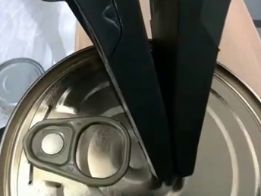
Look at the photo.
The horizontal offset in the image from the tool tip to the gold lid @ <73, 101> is 3 centimetres left.
